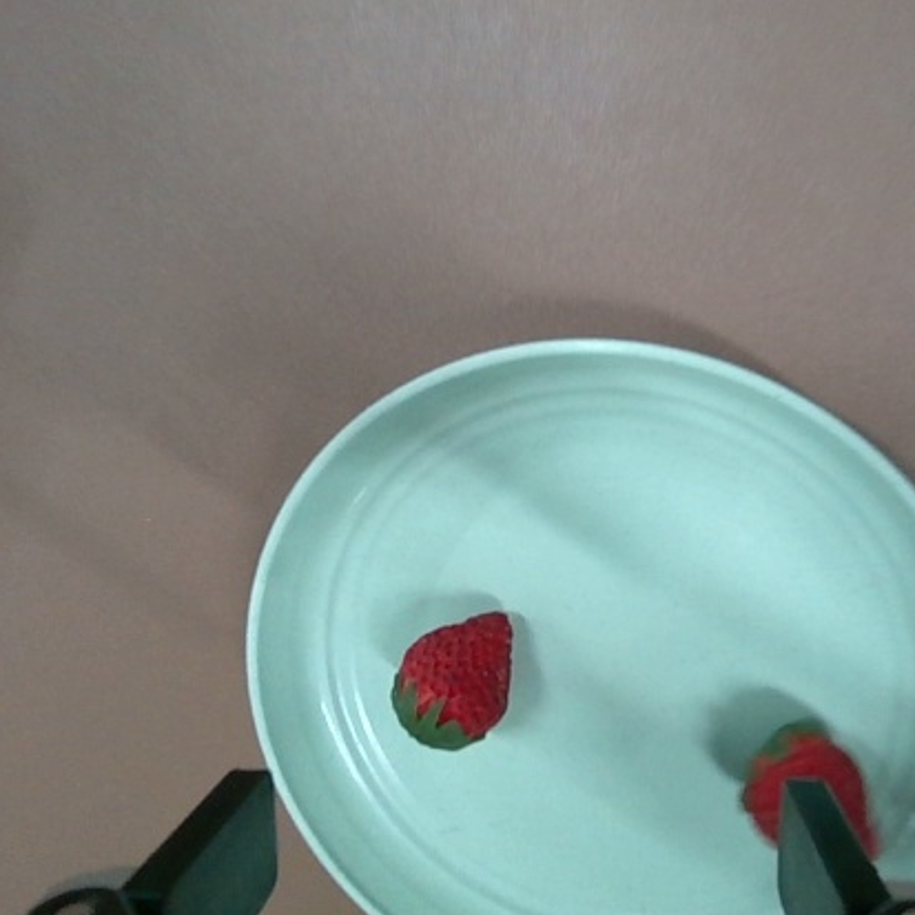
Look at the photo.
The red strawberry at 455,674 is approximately 3.0 centimeters in width.
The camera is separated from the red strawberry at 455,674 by 22.7 centimeters.
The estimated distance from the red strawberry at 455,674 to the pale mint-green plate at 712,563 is 7.4 centimeters.
